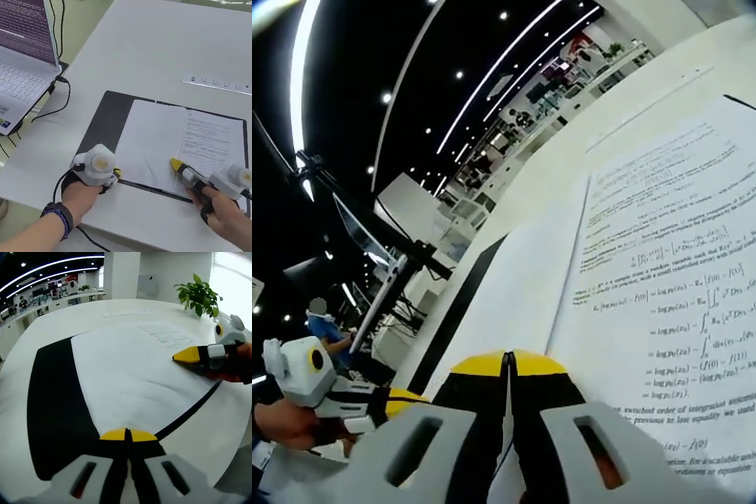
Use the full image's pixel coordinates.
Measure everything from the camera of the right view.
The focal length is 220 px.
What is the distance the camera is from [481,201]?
10.833 ft

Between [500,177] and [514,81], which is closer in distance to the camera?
[500,177]

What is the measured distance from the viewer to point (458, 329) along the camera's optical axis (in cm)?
27.1

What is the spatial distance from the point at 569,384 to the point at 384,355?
1814 millimetres

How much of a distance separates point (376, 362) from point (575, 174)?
2.155 meters

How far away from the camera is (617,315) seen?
92 millimetres

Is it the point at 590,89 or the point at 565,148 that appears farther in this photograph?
the point at 590,89

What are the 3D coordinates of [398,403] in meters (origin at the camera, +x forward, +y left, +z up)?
(0.172, 0.111, -0.157)

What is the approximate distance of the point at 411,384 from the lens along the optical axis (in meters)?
0.283

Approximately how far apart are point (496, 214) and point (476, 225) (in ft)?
9.339

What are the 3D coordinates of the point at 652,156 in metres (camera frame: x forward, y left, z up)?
(0.144, -0.125, 0.081)

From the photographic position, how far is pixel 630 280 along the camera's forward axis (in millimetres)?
99

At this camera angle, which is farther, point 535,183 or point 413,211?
point 413,211

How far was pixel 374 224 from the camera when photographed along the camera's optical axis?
53.1cm

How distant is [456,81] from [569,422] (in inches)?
198.15

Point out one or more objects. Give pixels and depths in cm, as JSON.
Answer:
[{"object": "printed page", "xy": [686, 273], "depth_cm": 7.2}]

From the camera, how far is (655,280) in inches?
3.34

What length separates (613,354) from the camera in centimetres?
8.0
